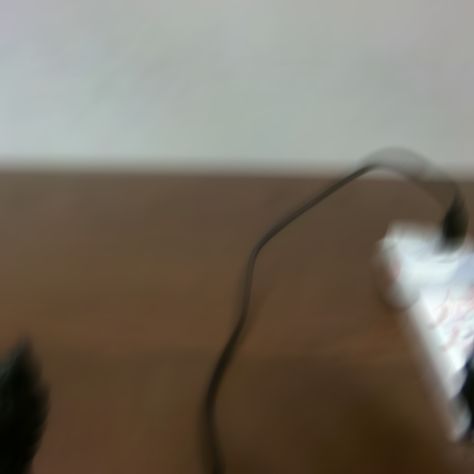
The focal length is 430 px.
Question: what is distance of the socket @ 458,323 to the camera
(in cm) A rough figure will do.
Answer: Close to 30 cm.

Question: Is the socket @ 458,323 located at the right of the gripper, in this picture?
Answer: yes

